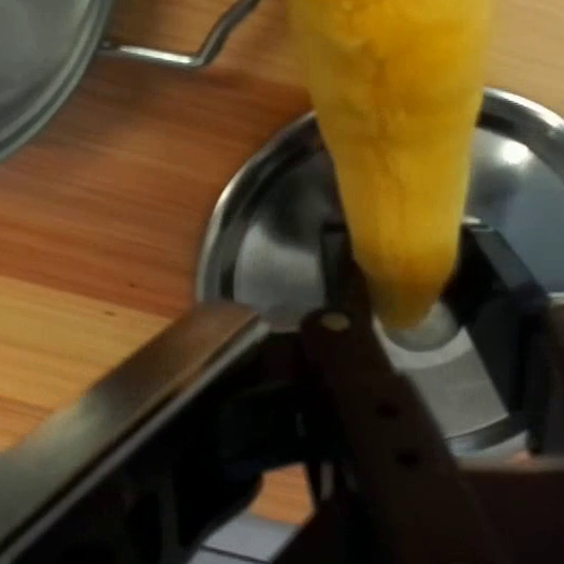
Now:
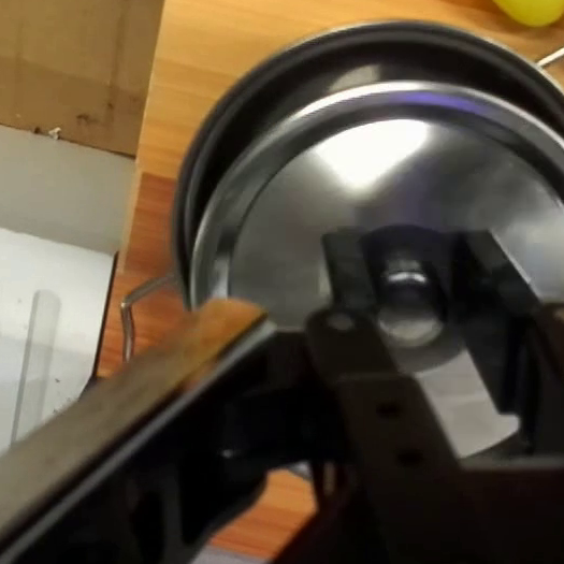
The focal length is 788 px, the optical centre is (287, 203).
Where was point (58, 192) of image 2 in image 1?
out of view
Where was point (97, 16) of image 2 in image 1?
out of view
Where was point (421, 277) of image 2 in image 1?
moved
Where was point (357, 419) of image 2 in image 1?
on the gripper
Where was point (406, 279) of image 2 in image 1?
moved
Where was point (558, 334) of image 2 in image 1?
on the gripper
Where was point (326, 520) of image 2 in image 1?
on the gripper
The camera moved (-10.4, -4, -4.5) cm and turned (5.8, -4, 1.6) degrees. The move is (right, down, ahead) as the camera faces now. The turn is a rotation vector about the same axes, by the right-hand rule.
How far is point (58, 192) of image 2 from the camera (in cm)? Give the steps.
In image 1: out of view, so can't triangulate
Estimated depth ≈ 27.2 cm
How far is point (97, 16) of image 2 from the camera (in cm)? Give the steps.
In image 1: out of view, so can't triangulate
Estimated depth ≈ 32.5 cm
